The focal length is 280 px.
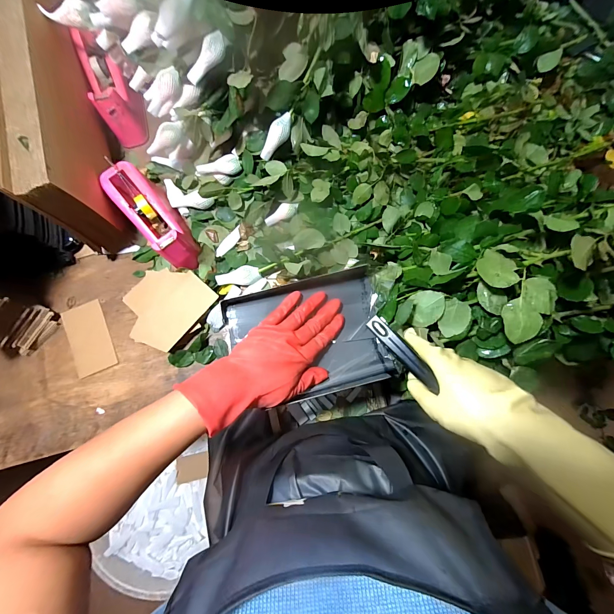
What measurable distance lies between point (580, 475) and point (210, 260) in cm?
58.0

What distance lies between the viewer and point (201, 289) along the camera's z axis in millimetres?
534

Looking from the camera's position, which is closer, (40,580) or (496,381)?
(40,580)

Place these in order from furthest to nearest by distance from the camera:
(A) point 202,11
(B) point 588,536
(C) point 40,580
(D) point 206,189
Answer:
(D) point 206,189
(A) point 202,11
(B) point 588,536
(C) point 40,580

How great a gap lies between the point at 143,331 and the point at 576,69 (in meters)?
1.03

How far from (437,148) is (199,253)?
0.50m

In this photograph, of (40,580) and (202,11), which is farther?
(202,11)

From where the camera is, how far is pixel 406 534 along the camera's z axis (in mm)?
209

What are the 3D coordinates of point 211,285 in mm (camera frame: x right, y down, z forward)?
(-184, -41, 546)

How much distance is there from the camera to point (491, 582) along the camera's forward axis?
17.9 cm

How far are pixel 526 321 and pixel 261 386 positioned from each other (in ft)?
1.10

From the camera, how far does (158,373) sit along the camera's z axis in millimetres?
541

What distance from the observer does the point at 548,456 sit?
0.875 feet

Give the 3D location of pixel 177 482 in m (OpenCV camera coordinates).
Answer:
(-0.421, 0.573, 0.923)

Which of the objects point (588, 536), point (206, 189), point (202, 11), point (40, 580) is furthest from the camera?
point (206, 189)

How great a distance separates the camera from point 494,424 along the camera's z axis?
29.5cm

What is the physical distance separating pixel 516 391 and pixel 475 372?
0.138ft

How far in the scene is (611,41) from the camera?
1.886 feet

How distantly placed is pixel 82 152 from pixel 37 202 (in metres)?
0.12

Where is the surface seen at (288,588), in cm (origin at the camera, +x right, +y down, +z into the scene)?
(-1.2, 18.8, 18.9)

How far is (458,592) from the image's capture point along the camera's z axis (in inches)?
6.86

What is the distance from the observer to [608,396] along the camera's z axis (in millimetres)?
1236

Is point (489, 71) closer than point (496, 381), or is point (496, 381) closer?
point (496, 381)
